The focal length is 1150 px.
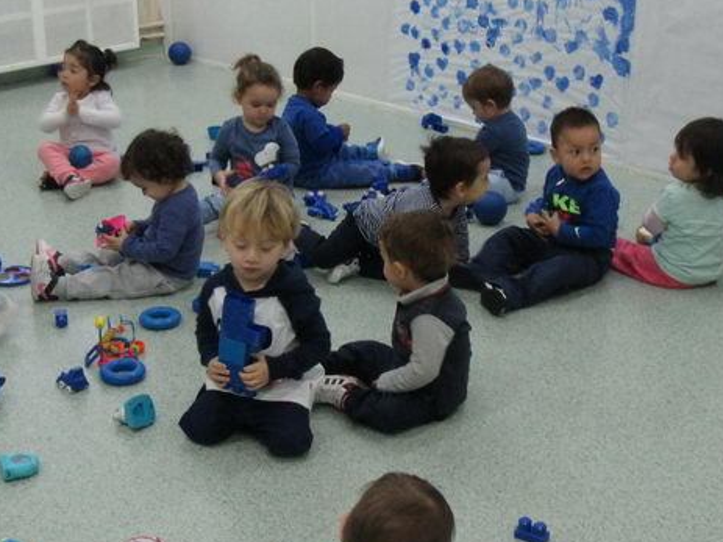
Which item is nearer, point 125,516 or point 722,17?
point 125,516

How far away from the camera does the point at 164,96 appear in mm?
5728

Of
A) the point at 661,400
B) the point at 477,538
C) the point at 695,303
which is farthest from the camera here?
the point at 695,303

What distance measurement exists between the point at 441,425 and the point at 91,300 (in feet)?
4.15

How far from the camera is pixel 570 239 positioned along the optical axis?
12.1 feet

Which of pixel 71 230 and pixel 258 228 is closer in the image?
pixel 258 228

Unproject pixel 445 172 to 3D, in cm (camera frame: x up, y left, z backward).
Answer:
(28, -24, -330)

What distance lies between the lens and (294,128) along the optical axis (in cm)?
437

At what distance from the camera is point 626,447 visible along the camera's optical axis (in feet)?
9.18

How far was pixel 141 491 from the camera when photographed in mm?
2565

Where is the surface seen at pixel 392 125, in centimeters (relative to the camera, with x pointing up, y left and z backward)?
(67, -14, -530)

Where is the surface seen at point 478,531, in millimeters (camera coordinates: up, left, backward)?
(-555, -249, -2461)

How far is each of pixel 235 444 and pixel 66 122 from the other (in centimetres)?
215

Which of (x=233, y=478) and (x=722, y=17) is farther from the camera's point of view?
(x=722, y=17)

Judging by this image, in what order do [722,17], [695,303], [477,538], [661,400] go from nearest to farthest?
[477,538] < [661,400] < [695,303] < [722,17]

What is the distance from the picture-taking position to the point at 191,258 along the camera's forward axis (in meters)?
3.57

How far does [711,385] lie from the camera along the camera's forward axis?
3.11m

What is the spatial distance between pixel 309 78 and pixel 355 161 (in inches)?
17.8

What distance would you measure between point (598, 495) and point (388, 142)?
8.85ft

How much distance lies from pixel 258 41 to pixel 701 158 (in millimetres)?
3117

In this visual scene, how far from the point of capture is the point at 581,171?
3.65 m

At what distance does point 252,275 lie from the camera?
2.64m

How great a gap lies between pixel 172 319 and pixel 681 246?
1629 millimetres
